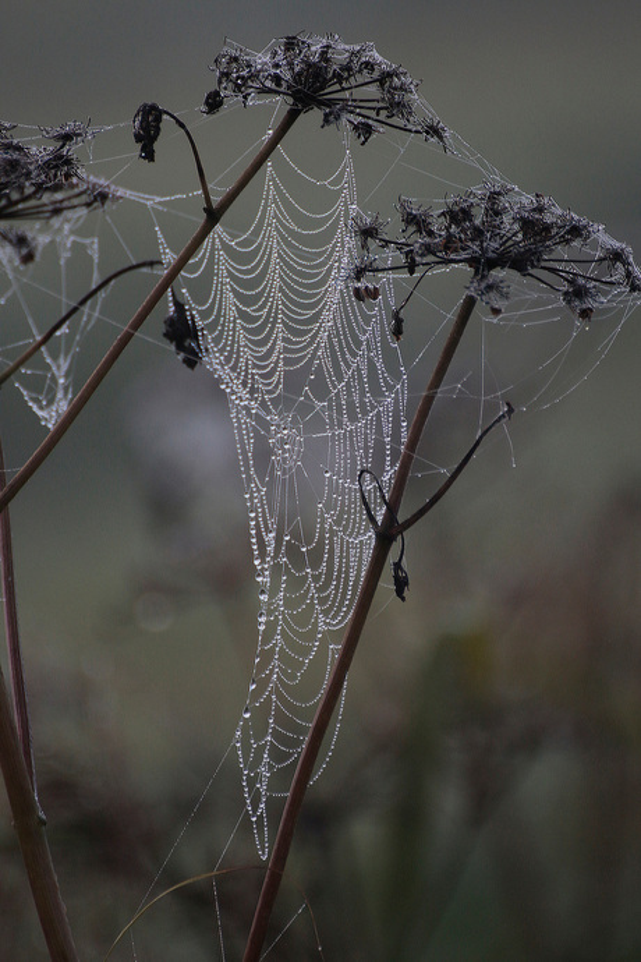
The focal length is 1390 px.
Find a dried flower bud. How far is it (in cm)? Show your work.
Pixel: (183, 333)
Endpoints: (172, 290), (192, 368)
Span in the image = √((192 − 172)² + (368 − 290)²) = 81 px
Actual span ≈ 2.4 cm
Distance = focal length × actual span / span in the image = 1390 × 2.4 / 81 = 41.2 cm
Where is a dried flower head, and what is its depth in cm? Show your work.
Pixel: (326, 84)
Endpoints: (215, 62), (446, 128)
Span in the image = √((446 − 215)² + (128 − 62)²) = 240 px
Actual span ≈ 7.6 cm
Distance = focal length × actual span / span in the image = 1390 × 7.6 / 240 = 44.0 cm
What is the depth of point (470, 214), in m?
0.46
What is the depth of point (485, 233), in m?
0.45
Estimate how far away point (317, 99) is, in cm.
43.4
